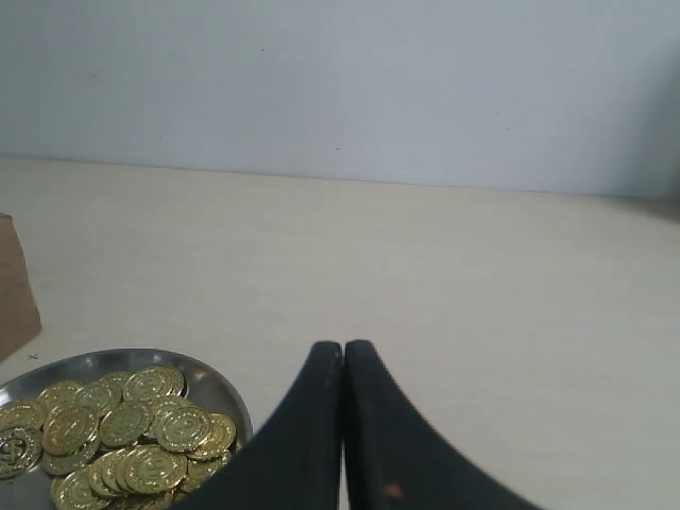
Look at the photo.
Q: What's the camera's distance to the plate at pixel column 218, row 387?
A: Approximately 36.0 cm.
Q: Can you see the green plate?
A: No.
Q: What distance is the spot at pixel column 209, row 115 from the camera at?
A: Approximately 67.5 cm.
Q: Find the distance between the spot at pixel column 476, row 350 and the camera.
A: Approximately 42.1 cm.
